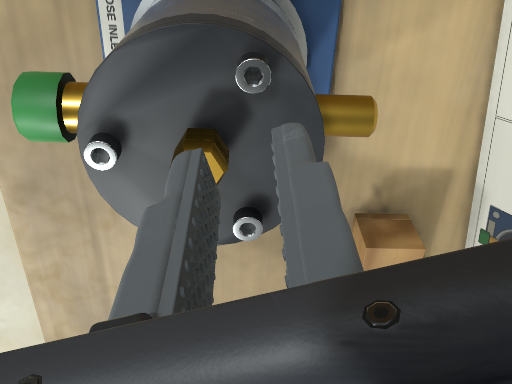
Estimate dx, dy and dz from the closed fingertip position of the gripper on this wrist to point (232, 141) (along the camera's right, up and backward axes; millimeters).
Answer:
(-6, 11, -35)

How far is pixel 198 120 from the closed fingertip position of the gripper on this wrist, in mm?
40

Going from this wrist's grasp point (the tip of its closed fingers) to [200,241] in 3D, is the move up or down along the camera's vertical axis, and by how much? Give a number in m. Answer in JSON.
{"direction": "down", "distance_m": 0.022}

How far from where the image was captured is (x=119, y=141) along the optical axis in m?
0.19

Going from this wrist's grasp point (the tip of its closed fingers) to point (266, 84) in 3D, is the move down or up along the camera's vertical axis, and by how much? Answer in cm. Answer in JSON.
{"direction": "up", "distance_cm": 2.9}

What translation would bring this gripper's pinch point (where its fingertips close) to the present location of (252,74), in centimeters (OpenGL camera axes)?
(0.2, 3.4, -1.7)

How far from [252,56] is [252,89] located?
11 millimetres

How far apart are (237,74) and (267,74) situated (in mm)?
11

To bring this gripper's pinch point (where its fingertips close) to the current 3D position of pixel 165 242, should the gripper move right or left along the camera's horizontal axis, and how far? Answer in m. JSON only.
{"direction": "left", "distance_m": 0.018}

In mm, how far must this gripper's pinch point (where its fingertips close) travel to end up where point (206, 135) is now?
33

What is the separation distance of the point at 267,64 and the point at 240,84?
1.2cm

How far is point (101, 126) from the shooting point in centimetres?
18.6

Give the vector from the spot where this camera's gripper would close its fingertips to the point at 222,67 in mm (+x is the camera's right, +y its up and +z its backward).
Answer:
(-9, 37, -19)

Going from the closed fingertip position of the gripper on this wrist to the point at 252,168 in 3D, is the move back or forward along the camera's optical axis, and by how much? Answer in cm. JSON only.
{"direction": "forward", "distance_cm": 4.2}

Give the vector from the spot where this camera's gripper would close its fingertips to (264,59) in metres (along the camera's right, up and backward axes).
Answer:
(0.007, 0.038, -0.013)

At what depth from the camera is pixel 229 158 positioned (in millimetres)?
195

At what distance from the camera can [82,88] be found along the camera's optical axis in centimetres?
21.5

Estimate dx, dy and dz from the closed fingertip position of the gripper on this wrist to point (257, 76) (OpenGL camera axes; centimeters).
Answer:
(0.4, 3.3, -1.8)

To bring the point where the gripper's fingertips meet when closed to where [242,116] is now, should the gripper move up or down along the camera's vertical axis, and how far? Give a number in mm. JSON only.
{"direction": "up", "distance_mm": 20}

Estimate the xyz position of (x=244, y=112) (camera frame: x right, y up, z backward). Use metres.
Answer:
(-0.004, 0.031, -0.184)
